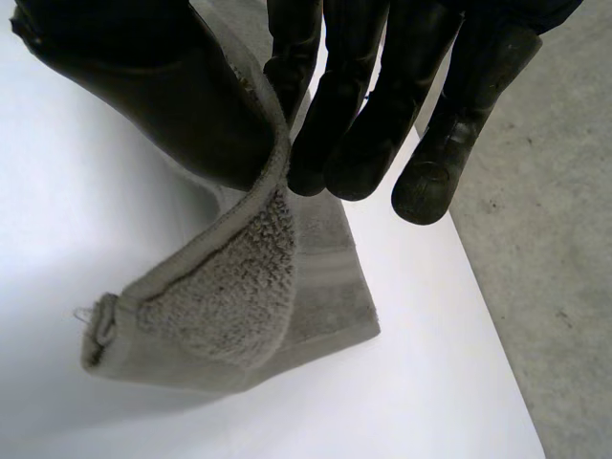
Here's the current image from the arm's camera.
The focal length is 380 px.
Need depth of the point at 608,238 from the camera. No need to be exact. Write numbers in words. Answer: Five hundred forty-three millimetres.
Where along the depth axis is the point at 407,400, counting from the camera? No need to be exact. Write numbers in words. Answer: Four hundred twenty-three millimetres.
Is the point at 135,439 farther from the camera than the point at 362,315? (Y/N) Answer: N.
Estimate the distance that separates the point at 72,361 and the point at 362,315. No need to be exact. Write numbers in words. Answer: Two hundred eighty-seven millimetres.
